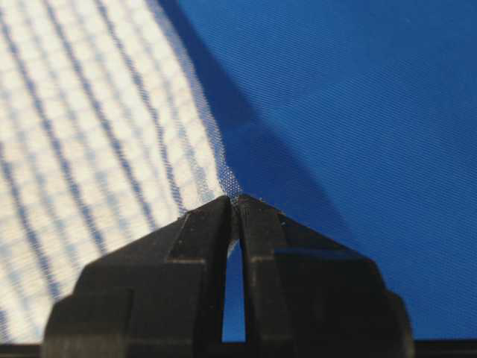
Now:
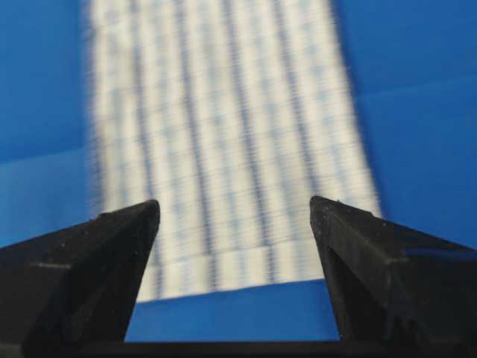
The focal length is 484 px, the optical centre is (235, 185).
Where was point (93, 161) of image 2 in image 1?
out of view
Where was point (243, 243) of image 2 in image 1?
out of view
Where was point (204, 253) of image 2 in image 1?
out of view
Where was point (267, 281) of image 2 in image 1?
out of view
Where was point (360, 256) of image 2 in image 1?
on the gripper
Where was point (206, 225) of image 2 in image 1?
out of view
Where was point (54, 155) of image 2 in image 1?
out of view
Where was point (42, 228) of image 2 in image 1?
out of view
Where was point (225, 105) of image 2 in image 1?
out of view
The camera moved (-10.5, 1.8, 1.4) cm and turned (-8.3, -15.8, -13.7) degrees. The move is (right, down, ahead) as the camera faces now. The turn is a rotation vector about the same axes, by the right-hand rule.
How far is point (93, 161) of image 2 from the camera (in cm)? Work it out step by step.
In image 1: out of view, so can't triangulate
Estimated depth ≈ 25.1 cm
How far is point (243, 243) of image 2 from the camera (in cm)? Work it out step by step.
In image 1: out of view, so can't triangulate
Estimated depth ≈ 22.5 cm
